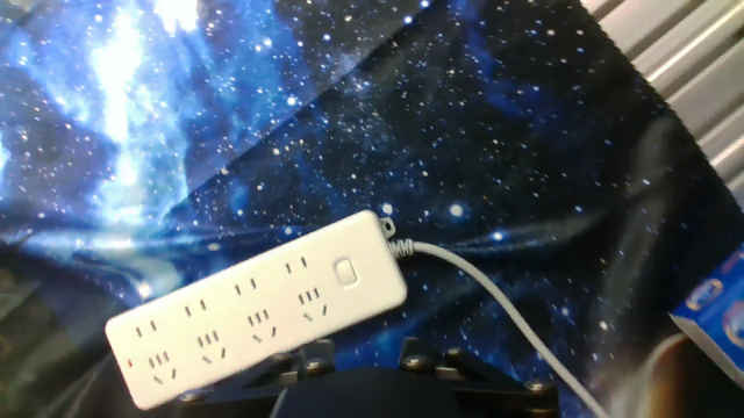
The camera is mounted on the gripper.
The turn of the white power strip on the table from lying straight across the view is 23°.
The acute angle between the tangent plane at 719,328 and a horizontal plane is 12°.
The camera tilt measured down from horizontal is 85°.
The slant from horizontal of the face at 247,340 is 2°.
